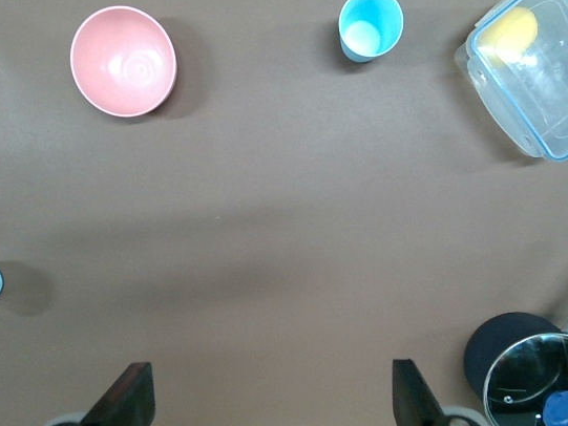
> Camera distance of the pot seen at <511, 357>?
56.3 cm, roughly.
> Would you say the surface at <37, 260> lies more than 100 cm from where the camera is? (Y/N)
N
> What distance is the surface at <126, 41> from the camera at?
Its depth is about 56.1 cm.
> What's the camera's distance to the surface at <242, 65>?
Somewhere near 57.3 cm.
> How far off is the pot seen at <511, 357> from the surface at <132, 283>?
About 57.1 cm apart.
